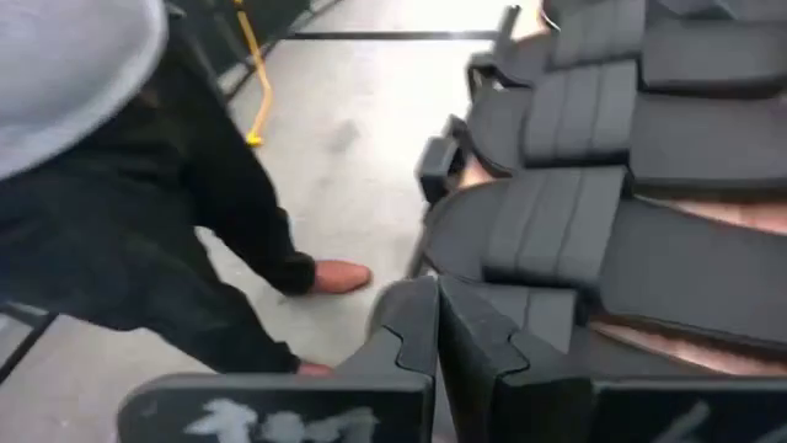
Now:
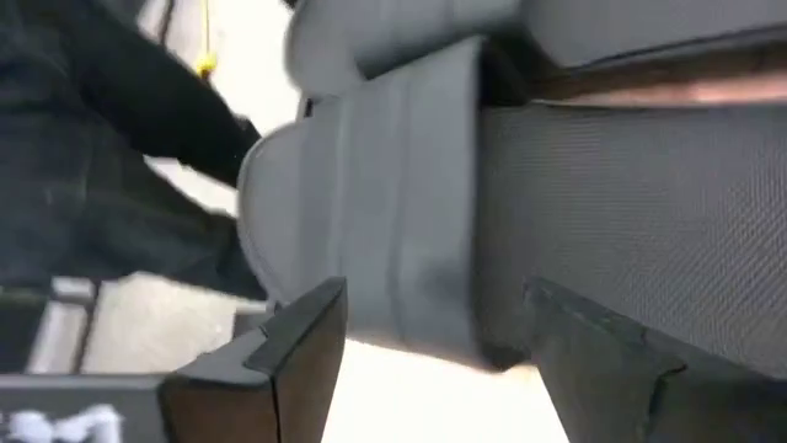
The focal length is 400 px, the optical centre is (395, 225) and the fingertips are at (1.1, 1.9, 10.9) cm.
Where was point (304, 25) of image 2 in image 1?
[441, 222]
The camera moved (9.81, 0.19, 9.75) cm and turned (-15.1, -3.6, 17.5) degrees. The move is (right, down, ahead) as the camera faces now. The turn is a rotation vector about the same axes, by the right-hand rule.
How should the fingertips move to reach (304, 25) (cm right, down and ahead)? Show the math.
In image 1: (441, 222)
Lens distortion: small
Corrected for the turn = (441, 222) rotated by (15.1, 3.6, -17.5) degrees = (449, 96)
Disparity in x = 449 - 304 = 145 px
Pixels from centre = 449 - 395 = 54 px
Depth = (focal length * move right - pixels from centre * move ahead) / disparity = (400 * 9.81 - 54 * 9.75) / 145 = (3924 - 526.5) / 145 = 3397.5 / 145 = 23.4 cm
Right of the camera = (x - centre x) * depth / focal length = (304 - 395) * 23.4 / 400 = -5.3 cm
Down from the camera = (y - centre y) * depth / focal length = (25 - 225) * 23.4 / 400 = -11.7 cm
Offset = (right, down, depth) - fingertips = (-5.3, -11.7, 23.4) - (1.1, 1.9, 10.9) = (-6.4, -13.6, 12.5) cm
Between the fingers? no
